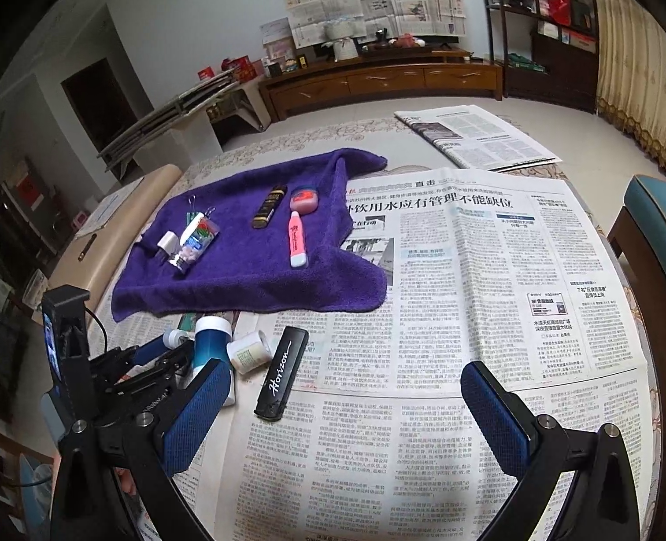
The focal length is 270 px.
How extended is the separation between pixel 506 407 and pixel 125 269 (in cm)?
46.2

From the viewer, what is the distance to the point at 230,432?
0.18 metres

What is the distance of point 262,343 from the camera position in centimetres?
20.4

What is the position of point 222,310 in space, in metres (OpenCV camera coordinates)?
(-0.116, 0.041, 0.266)

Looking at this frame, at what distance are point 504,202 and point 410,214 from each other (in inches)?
4.54

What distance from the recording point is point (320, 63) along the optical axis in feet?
5.18

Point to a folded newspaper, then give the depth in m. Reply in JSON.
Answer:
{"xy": [477, 138], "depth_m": 0.359}

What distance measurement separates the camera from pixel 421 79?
1.52 metres

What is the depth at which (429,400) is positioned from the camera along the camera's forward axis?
0.17 meters

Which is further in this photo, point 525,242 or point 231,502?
point 525,242

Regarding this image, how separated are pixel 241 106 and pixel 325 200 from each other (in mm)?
2055

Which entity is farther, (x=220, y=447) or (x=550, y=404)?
(x=220, y=447)

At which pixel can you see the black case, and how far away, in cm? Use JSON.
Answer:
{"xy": [281, 371], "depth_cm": 19.9}

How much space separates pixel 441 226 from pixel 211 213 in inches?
13.29

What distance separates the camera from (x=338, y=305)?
0.23 metres

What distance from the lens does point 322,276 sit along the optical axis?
219 mm

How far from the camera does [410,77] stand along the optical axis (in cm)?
153.0

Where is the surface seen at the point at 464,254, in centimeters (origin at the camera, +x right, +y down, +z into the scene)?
(12.1, -1.6, 23.0)

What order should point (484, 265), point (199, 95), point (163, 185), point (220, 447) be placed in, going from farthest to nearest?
point (199, 95)
point (163, 185)
point (484, 265)
point (220, 447)
